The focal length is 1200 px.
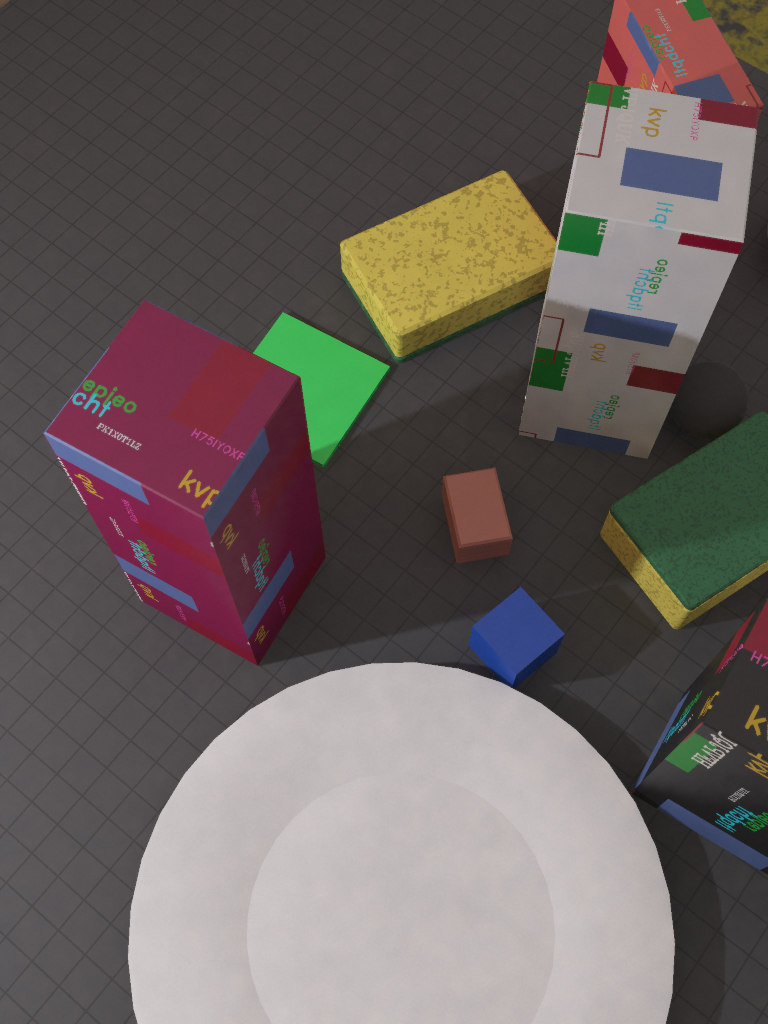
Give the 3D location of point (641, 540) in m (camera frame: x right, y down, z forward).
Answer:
(0.132, 0.015, 0.612)

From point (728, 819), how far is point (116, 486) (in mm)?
310

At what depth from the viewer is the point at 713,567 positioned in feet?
1.99

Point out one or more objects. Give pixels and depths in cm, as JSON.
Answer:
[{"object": "sponge", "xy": [449, 265], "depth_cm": 68.5}, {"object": "block", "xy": [515, 638], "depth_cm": 59.7}]

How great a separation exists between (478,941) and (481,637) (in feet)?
0.47

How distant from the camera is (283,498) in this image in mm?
526

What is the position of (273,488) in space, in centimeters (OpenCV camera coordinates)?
(-4.7, -1.0, 50.6)

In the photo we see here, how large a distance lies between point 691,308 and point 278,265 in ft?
0.93

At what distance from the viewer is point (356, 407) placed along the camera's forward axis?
0.68 m

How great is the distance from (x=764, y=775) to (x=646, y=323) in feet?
0.69

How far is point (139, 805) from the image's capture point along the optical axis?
59.7 centimetres

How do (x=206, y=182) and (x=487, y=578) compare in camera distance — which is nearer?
(x=487, y=578)

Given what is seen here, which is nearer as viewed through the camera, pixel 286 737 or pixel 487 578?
pixel 286 737

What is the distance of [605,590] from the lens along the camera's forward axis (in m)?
0.64

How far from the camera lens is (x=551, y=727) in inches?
23.50

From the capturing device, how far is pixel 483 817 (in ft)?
1.94

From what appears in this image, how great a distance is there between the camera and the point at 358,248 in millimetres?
690

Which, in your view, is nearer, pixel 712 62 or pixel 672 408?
pixel 712 62
